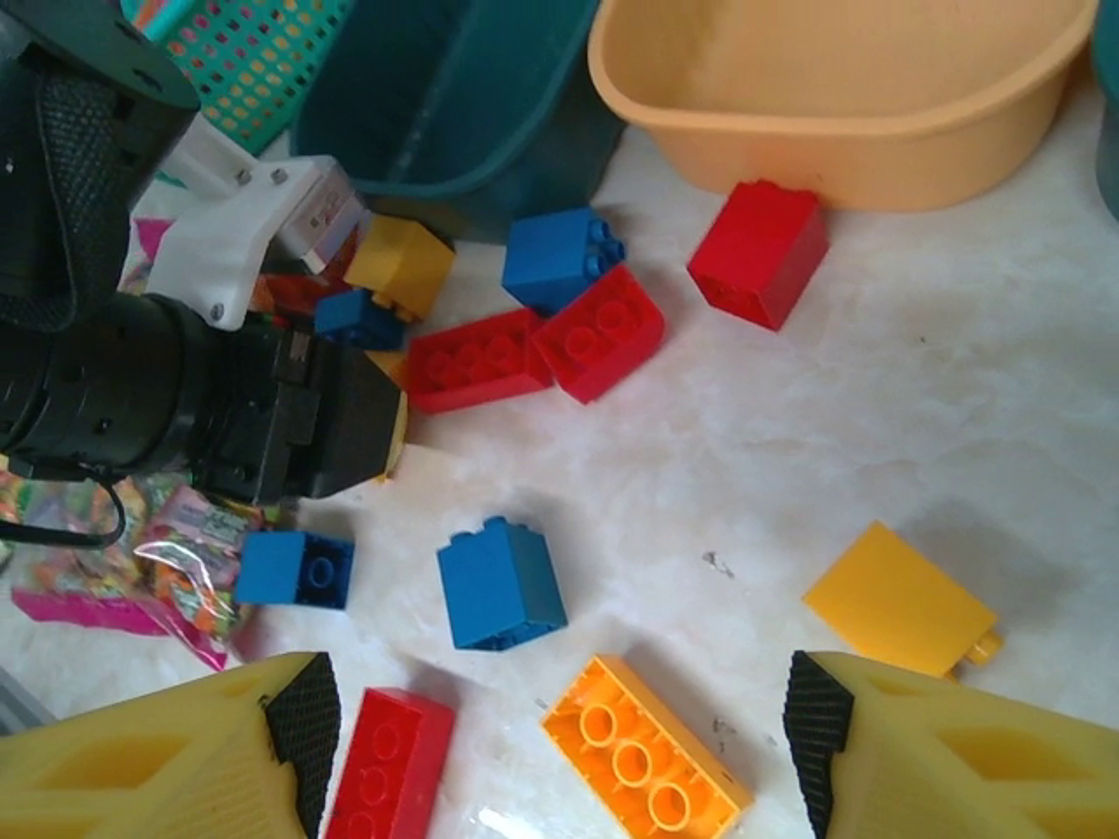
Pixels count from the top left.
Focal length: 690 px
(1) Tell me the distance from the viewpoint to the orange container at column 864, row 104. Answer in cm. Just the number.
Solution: 26.7
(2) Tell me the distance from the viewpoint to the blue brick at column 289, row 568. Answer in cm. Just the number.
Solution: 29.8
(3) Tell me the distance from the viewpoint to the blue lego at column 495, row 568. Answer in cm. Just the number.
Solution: 24.9
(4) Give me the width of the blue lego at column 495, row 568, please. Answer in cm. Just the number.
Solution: 4.1
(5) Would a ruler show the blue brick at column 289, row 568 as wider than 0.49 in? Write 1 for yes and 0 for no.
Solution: 1
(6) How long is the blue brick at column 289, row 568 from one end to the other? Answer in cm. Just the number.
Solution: 4.8
